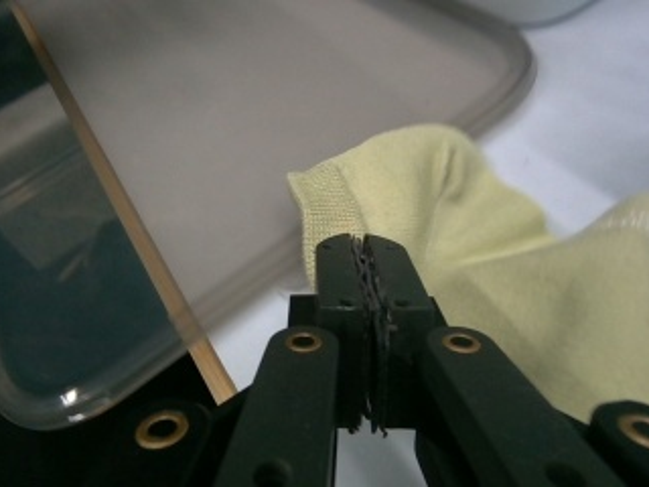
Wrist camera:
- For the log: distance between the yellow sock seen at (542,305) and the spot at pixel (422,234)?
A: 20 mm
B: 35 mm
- B
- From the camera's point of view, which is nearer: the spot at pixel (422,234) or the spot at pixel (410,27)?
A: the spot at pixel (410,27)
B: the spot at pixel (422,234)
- B
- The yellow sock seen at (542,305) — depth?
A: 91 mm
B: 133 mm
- A
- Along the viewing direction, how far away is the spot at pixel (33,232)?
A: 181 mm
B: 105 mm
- A
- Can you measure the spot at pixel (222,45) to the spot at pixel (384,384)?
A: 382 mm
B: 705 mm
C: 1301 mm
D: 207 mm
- D
